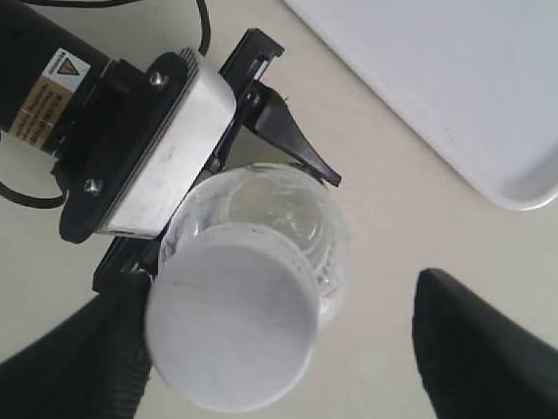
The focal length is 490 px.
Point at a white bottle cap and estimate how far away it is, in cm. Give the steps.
Position in the image: (235, 301)
Edges: (146, 317), (317, 317)
Apparent size = 317 - 146 = 171 px
Physical size ~ 3.7 cm
Distance = focal length * physical size / apparent size = 490 * 3.7 / 171 = 10.6 cm
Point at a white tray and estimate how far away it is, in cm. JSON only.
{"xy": [477, 44], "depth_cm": 32.4}
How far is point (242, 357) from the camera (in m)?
0.10
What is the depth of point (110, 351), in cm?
9.2
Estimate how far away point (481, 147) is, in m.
0.33
